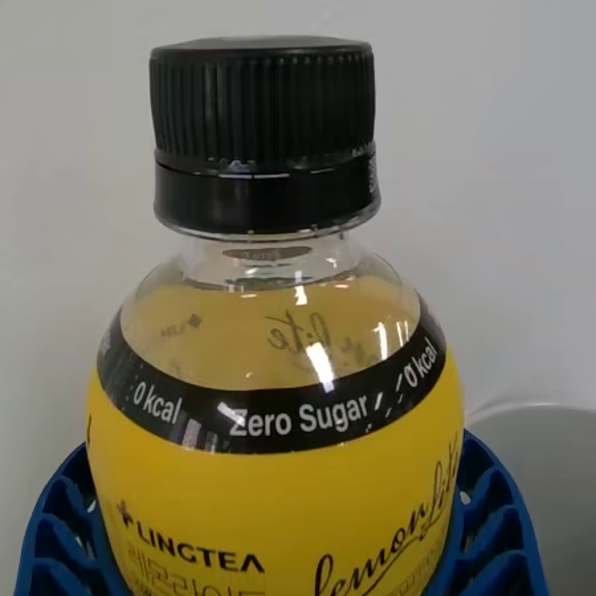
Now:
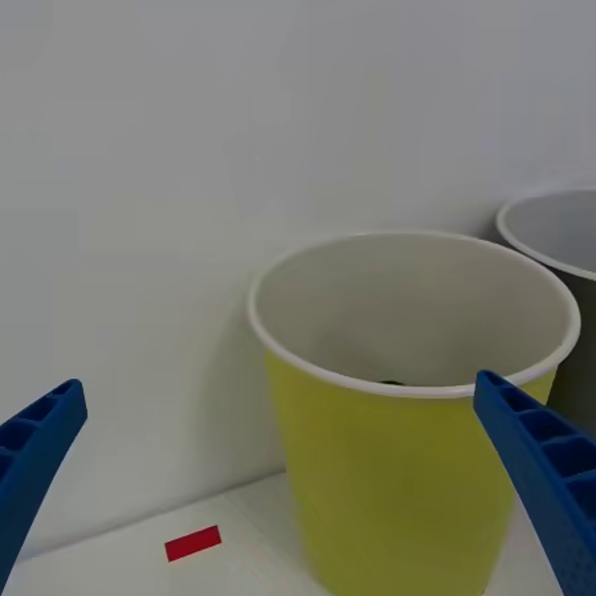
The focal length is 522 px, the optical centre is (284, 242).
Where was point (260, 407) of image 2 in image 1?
out of view
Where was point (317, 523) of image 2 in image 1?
out of view
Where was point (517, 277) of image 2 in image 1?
out of view
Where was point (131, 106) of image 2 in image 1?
out of view
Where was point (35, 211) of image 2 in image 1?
out of view
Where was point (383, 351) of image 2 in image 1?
out of view
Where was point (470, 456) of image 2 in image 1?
out of view
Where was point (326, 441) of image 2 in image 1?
out of view
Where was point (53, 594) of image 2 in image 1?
out of view
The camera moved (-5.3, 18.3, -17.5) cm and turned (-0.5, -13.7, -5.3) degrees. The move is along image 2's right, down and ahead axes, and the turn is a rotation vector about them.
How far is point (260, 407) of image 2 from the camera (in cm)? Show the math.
In image 1: out of view, so can't triangulate
Depth by eye ≈ 45.9 cm
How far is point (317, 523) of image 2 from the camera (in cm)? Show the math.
In image 1: out of view, so can't triangulate
Depth by eye ≈ 35.4 cm
